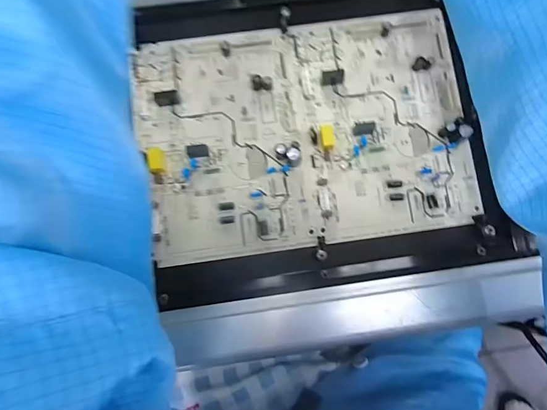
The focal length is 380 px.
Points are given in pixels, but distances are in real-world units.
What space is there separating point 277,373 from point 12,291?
1.314 ft

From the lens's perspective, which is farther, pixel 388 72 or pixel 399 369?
pixel 399 369

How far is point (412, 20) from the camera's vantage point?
350 millimetres

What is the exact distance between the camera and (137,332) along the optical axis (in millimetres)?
158

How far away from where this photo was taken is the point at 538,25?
0.178 m

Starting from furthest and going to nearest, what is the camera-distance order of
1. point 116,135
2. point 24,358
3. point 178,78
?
point 178,78
point 116,135
point 24,358

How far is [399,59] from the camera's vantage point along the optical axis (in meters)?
0.346

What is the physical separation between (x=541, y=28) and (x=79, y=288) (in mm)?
238

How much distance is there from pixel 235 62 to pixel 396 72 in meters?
0.147

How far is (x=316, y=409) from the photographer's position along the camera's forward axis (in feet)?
1.403

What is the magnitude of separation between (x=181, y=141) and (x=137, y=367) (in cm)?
22.9

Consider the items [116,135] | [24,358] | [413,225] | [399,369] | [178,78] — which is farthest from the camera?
[399,369]

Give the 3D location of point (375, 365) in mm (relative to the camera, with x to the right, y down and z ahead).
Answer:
(130, 204, 473)

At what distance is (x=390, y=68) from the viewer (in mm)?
345

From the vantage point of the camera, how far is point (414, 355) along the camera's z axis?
1.604 feet

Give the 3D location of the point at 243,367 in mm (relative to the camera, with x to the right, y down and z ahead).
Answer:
(-39, 215, 502)

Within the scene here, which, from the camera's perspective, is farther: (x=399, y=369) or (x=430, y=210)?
(x=399, y=369)

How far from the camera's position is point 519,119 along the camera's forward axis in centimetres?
19.9

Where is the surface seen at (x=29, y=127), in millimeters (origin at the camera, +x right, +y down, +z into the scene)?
(-94, -30, 155)

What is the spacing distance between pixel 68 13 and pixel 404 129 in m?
0.263

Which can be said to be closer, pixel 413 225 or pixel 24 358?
pixel 24 358

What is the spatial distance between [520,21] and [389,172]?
15.9 cm

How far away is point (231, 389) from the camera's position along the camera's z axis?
0.476 meters
